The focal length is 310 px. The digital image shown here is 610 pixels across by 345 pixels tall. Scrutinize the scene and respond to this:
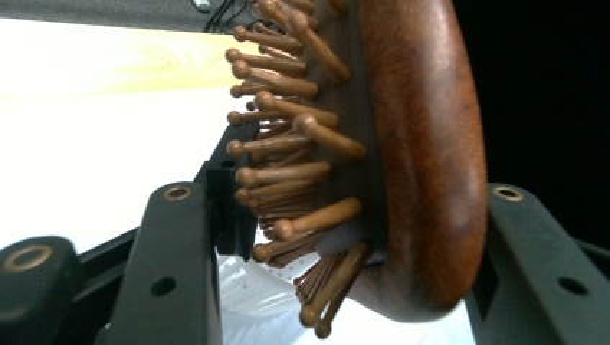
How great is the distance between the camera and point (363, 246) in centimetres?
7.7

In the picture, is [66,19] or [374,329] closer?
[374,329]

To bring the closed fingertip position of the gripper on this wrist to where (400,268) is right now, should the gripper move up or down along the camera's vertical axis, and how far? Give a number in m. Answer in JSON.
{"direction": "down", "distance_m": 0.024}

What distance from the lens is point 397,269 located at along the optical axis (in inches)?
2.57

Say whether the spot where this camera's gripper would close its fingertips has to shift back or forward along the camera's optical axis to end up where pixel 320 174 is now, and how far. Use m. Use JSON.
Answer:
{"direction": "back", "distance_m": 0.021}

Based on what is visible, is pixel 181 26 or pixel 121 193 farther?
pixel 181 26

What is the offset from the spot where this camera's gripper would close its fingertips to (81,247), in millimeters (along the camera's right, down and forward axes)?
(-134, 48, 71)

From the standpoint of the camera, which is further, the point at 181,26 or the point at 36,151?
the point at 181,26

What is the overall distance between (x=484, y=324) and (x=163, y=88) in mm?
301

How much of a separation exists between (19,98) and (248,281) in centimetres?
21.0

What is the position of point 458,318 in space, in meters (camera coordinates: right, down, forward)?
(0.157, 0.150, 0.318)

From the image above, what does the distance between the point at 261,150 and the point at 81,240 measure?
15.2 cm

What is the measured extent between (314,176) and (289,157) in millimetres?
14

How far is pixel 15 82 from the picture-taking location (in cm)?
22.3

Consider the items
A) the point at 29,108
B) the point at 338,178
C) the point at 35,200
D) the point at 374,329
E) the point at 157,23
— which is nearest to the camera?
the point at 338,178

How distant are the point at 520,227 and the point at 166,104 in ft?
0.862

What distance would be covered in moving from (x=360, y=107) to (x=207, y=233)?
47mm

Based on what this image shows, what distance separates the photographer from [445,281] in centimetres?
6.0

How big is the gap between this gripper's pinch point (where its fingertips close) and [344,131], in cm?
2.7

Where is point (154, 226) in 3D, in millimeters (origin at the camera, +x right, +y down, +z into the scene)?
(-35, 12, 72)

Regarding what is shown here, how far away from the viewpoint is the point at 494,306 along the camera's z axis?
0.069 metres

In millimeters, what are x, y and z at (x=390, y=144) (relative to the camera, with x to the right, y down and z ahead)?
(17, -6, 61)

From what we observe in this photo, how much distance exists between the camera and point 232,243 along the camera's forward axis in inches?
4.06

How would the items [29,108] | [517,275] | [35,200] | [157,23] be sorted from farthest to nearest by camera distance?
[157,23] > [29,108] > [35,200] > [517,275]

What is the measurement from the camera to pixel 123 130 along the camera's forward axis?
0.755ft

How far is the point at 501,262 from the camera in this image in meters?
0.067

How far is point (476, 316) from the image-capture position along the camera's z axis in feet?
0.250
